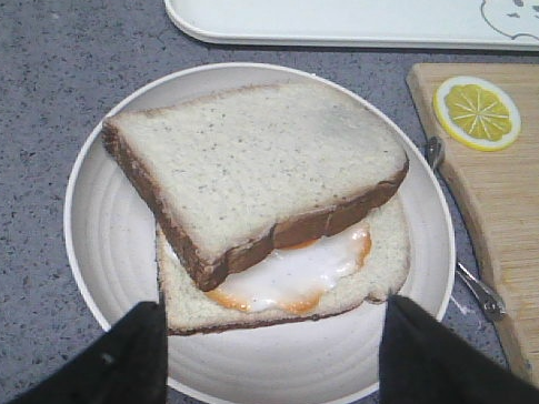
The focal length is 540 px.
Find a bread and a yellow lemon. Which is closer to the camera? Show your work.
Bread: pixel (245, 172), depth ≈ 26.3 cm
Yellow lemon: pixel (475, 111), depth ≈ 35.6 cm
Depths: 26.3 < 35.6
Closer: bread
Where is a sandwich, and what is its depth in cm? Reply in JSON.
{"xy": [269, 183], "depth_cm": 26.0}
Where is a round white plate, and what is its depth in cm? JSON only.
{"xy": [309, 366], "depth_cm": 26.3}
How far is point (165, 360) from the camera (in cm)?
11.0
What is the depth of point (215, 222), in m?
0.241
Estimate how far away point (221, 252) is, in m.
0.230
